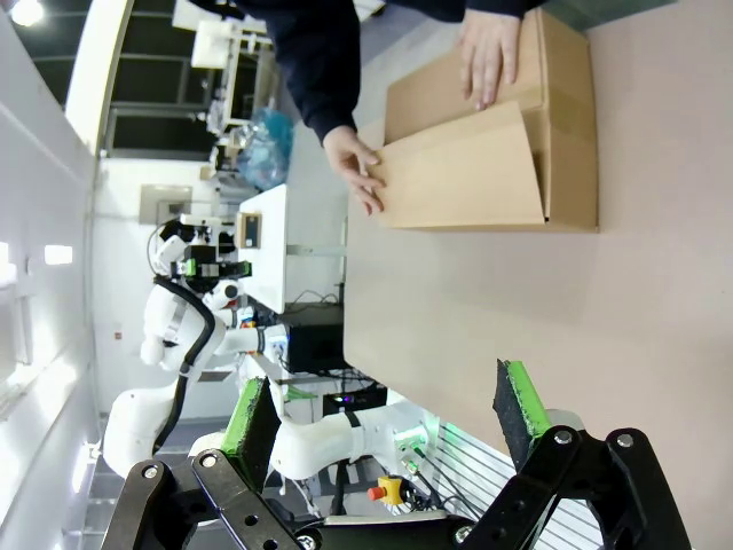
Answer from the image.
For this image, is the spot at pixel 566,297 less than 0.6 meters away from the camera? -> yes
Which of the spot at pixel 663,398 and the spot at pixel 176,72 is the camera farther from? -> the spot at pixel 176,72
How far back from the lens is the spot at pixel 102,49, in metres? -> 3.81 meters
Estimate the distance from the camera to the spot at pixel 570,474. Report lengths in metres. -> 0.09 meters
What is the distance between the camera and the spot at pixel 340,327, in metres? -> 2.01 meters
